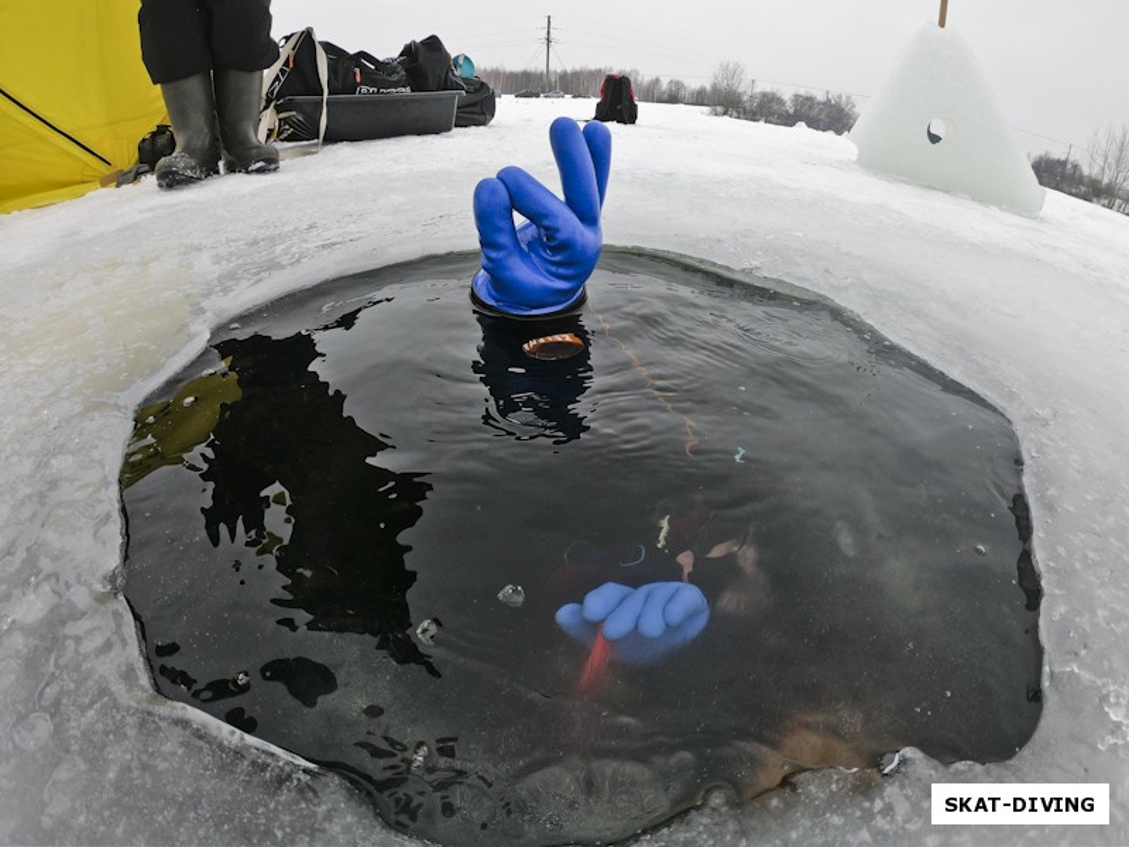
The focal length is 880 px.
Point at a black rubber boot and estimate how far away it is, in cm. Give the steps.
Position in the image: (191, 131)
Edges: (186, 184), (196, 74)
Span in pixels = sqrt((196 - 186)^2 + (184 - 74)^2) = 110 px
True span ≈ 29.8 cm
Depth = focal length * true span / span in pixels = 880 * 29.8 / 110 = 238.4 cm
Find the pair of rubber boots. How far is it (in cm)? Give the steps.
Position in the image: (215, 127)
Edges: (179, 187), (244, 71)
Span in pixels = sqrt((244 - 179)^2 + (187 - 71)^2) = 133 px
True span ≈ 36.3 cm
Depth = focal length * true span / span in pixels = 880 * 36.3 / 133 = 240.2 cm
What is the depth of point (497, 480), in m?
1.273
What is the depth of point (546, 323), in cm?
164.1
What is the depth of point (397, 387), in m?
1.450
